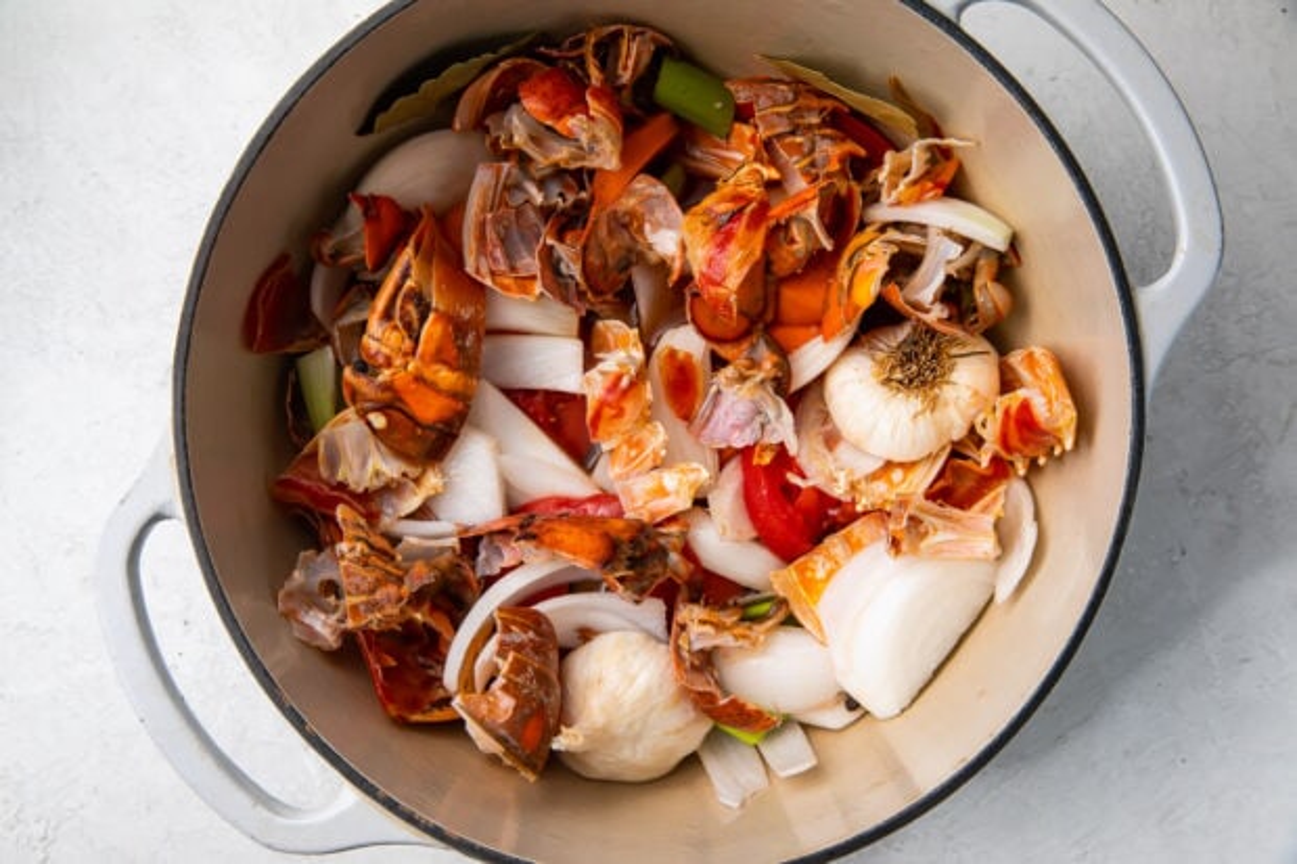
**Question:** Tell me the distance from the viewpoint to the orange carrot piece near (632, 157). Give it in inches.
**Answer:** 23.4 inches, roughly.

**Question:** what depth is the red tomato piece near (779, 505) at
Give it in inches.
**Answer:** Roughly 23.6 inches.

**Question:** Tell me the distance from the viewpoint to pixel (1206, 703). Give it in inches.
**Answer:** The depth is 24.9 inches.

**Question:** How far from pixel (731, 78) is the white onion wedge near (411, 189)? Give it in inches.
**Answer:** I'd say 3.8 inches.

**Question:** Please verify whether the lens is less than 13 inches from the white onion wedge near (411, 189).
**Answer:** no

